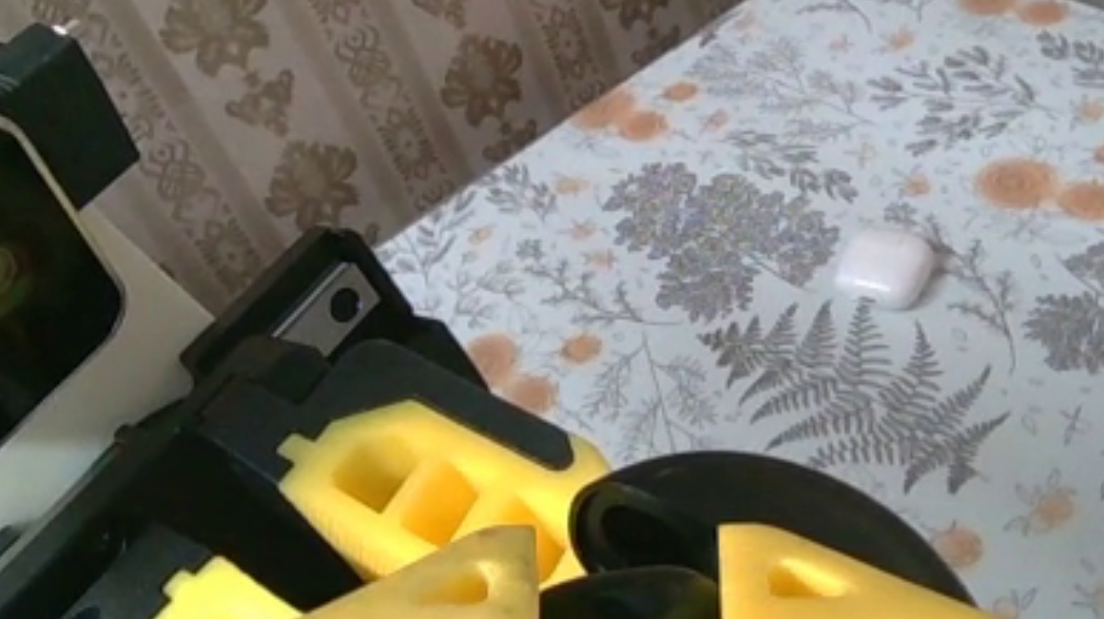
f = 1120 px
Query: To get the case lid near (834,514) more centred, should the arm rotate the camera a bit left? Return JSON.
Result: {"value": "no"}
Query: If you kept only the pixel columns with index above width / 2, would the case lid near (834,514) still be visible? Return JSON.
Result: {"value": "yes"}
